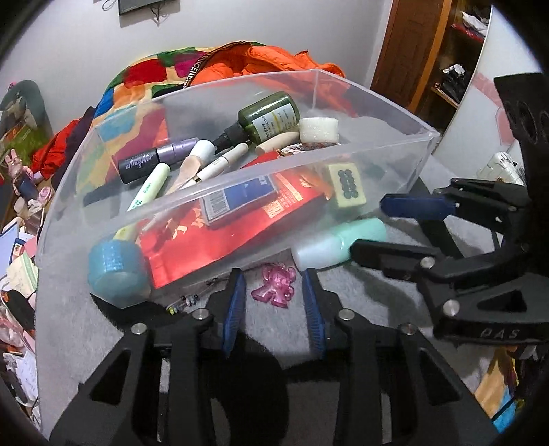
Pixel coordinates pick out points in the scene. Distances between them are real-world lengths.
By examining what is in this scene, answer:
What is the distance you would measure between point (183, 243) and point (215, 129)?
159 mm

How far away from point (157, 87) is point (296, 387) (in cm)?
71.9

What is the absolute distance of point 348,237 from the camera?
13.0 centimetres

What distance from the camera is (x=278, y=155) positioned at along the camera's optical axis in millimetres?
154

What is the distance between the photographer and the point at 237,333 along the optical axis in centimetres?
10.4

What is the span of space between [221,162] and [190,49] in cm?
76.0

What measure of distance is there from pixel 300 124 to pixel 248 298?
165mm

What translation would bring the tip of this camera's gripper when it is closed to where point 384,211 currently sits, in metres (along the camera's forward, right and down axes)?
(0.020, 0.087, -0.043)

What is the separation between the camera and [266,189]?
0.269ft

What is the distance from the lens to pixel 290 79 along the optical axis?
19.1cm

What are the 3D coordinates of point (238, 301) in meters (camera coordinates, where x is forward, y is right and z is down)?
(0.096, -0.018, 0.038)

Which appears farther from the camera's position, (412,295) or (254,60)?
(254,60)

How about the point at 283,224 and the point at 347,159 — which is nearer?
the point at 347,159

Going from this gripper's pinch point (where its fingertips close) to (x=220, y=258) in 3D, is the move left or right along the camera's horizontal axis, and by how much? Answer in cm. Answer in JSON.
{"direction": "left", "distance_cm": 2.9}

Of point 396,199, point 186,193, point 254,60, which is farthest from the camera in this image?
point 254,60

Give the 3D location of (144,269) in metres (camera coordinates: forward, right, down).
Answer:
(0.087, -0.063, 0.023)

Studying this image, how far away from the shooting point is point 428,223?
6.12 inches

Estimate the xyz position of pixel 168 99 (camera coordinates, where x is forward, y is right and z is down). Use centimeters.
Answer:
(15.5, -10.0, -11.4)

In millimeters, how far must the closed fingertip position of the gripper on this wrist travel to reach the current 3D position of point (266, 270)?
7

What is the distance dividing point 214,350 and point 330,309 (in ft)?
0.17

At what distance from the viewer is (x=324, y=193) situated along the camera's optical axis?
0.340ft

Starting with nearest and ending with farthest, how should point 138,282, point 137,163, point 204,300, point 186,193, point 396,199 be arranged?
point 186,193, point 138,282, point 204,300, point 396,199, point 137,163

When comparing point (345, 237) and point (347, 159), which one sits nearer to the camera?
point (347, 159)

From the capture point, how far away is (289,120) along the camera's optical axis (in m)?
0.19

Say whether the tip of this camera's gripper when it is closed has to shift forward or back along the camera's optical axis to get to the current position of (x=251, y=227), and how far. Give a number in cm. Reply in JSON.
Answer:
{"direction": "back", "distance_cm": 3.1}

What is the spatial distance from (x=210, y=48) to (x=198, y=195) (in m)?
0.91

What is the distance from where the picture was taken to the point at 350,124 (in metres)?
0.20
